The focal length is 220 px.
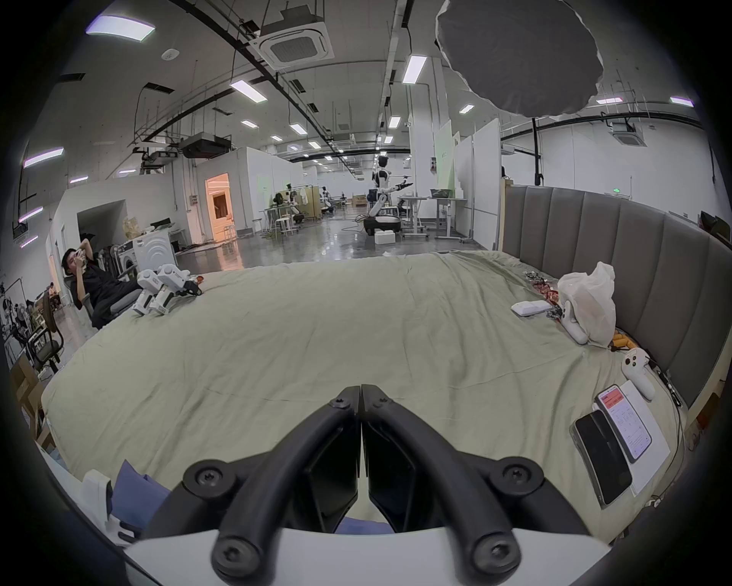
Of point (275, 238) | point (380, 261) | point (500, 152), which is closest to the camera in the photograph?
point (380, 261)

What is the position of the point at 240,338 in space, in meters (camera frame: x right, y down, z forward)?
(-0.302, 0.107, 0.458)

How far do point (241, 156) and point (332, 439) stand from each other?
768.7 centimetres

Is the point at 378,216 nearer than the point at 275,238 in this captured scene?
Yes

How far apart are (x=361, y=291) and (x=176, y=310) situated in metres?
0.704

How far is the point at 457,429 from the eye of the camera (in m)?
0.240

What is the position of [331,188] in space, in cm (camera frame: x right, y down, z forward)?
(-112.4, -337.9, 637.6)

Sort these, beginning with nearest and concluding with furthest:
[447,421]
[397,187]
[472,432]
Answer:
[472,432]
[447,421]
[397,187]

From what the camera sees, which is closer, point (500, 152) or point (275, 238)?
point (500, 152)

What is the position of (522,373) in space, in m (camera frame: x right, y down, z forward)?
(0.277, 0.143, 0.304)

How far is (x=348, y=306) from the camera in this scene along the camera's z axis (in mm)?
575

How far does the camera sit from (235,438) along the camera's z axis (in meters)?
0.227

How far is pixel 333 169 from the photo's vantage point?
20.436ft

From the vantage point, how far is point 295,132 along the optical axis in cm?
569.1

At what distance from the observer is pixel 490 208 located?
2329mm

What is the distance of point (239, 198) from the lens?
5.655 m

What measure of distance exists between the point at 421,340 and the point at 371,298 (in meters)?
0.230

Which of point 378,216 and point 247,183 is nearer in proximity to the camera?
point 378,216

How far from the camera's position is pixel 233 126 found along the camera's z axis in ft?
15.524

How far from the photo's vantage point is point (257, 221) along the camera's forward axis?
595.2 centimetres

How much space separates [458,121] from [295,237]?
628.5 centimetres

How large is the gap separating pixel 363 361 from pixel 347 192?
22.707ft

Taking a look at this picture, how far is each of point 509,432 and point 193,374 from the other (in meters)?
0.566
